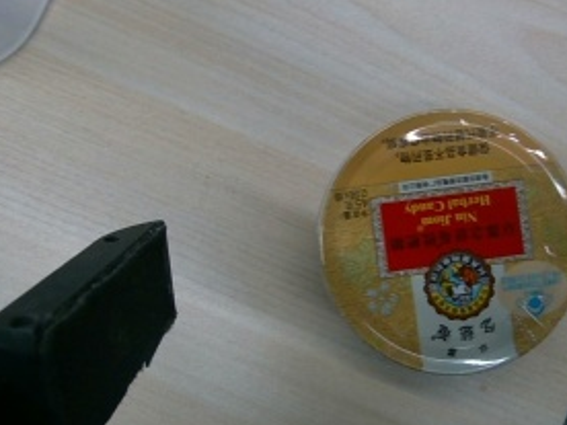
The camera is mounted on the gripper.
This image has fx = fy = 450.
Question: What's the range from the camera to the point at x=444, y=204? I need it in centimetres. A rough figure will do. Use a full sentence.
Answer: The point at x=444, y=204 sits 11 cm from the camera.

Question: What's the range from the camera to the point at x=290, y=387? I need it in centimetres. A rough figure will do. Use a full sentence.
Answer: The point at x=290, y=387 sits 14 cm from the camera.

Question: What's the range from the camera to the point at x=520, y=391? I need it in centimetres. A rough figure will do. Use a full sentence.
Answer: The point at x=520, y=391 sits 13 cm from the camera.

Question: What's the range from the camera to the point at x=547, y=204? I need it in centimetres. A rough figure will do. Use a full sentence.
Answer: The point at x=547, y=204 sits 11 cm from the camera.

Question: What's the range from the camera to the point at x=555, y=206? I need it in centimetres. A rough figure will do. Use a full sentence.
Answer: The point at x=555, y=206 sits 11 cm from the camera.

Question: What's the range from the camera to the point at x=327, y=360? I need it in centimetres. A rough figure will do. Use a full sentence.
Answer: The point at x=327, y=360 sits 14 cm from the camera.

